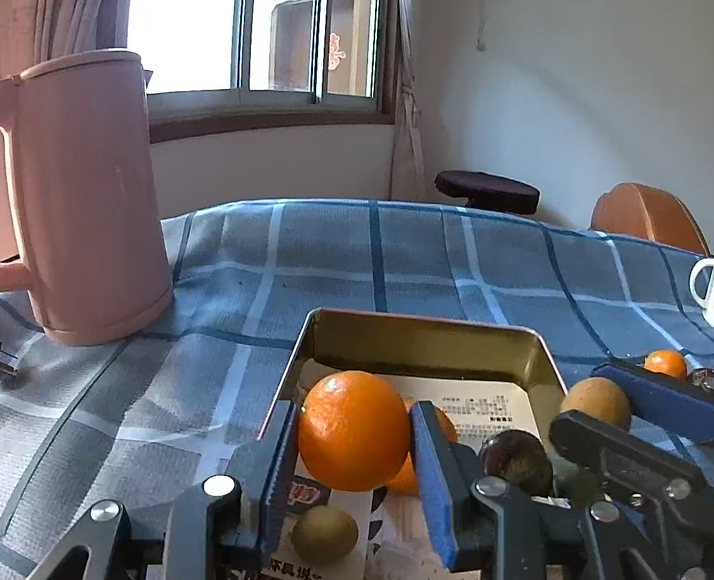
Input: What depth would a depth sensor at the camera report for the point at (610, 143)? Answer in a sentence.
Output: Looking through the camera, the point at (610, 143) is about 196 cm away.
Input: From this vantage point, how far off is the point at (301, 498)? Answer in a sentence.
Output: The distance between the lens and the point at (301, 498) is 16 cm.
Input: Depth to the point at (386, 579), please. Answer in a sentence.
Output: The camera is separated from the point at (386, 579) by 13 cm.
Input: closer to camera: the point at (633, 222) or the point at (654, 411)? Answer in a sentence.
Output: When the point at (633, 222) and the point at (654, 411) are compared by distance to the camera, the closer is the point at (654, 411).
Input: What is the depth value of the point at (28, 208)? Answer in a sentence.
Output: The depth of the point at (28, 208) is 21 cm.
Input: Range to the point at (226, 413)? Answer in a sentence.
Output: From the viewpoint of this photo, the point at (226, 413) is 21 cm away.
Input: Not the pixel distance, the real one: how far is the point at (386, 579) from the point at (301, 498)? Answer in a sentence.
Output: In the real scene, the point at (386, 579) and the point at (301, 498) are separated by 6 cm, point to point.
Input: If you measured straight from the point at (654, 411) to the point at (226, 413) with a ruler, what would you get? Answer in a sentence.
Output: As the crow flies, the point at (654, 411) to the point at (226, 413) is 22 cm.
